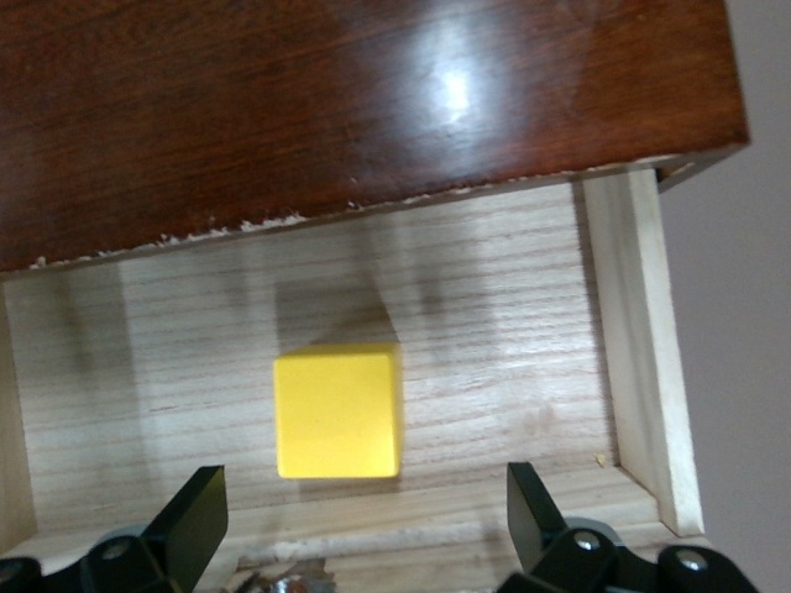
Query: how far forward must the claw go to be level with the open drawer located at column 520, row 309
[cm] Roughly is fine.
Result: 8 centimetres
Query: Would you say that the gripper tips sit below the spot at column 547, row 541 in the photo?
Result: no
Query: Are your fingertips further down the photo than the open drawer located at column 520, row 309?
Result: yes
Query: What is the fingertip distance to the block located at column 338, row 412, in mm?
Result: 33 millimetres
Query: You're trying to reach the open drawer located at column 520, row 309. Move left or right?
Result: right
